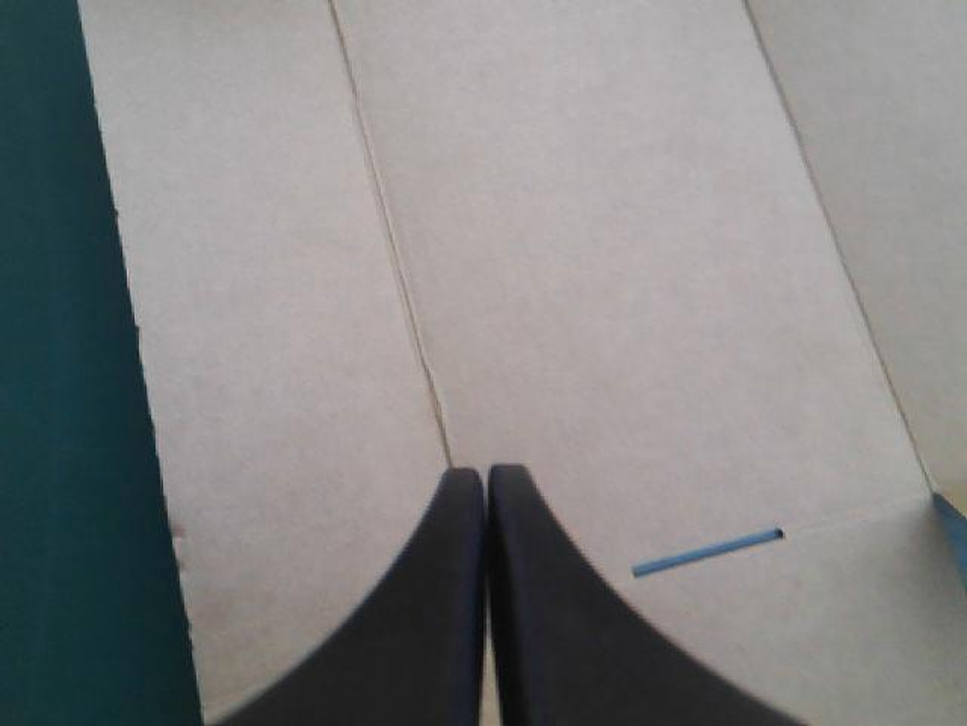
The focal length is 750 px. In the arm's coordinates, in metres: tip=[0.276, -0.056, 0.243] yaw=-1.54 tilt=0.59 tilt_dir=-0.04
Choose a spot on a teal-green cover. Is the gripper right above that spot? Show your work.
Teal-green cover: at (95, 649)
Spot straight below the gripper: (464, 508)
Error right in the image ≈ -0.135 m
Error up in the image ≈ -0.045 m
Image right, in the arm's axes = (cos(yaw), sin(yaw)) = (cos(-1.54), sin(-1.54)) = (0.031, -1.000)
Image up, in the arm's axes = (-sin(yaw), cos(yaw)) = (1.000, 0.031)
Move = error right * image right + error up * image up = -0.135 * (0.031, -1.000) + (-0.045) * (1.000, 0.031) = (-0.049, 0.134) m
Goal = tip + move = (0.276, -0.056) + (-0.049, 0.134) = (0.227, 0.078) m
Distance to move = sqrt((-0.049)^2 + 0.134^2) = 0.143 m
Lined up (within 0.02 m)? 0.143 >= 0.02, so no
